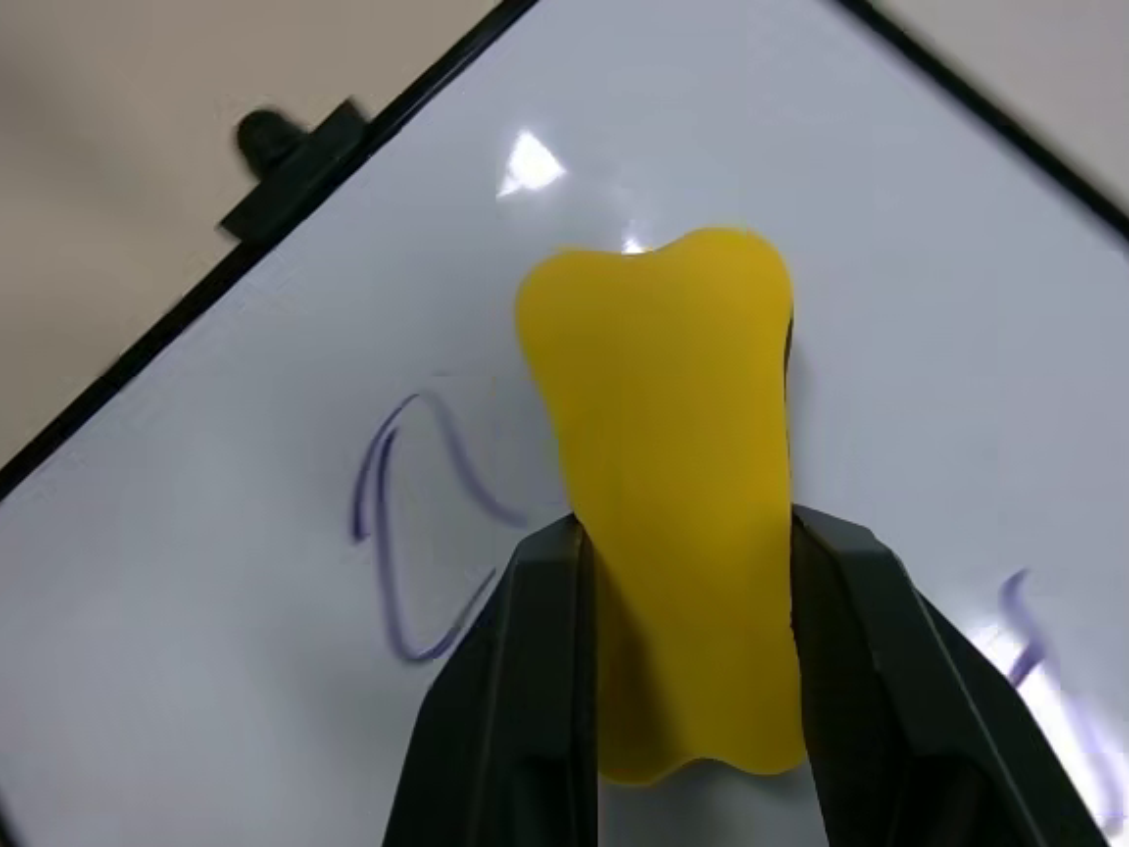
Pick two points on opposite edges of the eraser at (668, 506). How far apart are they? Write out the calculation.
True span ≈ 6.3 cm
Edge pixels: (650, 252), (687, 764)
Apparent span = √((687 - 650)² + (764 - 252)²) = 513 px
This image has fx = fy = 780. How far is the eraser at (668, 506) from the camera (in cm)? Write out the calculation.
Depth = focal length · true span / apparent span = 780 · 6.3 / 513 = 9.6 cm
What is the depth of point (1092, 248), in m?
0.114
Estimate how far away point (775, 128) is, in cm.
12.4
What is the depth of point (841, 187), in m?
0.121
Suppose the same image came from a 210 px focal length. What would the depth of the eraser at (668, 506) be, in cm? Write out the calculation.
Depth = focal length · true span / apparent span = 210 · 6.3 / 513 = 2.6 cm
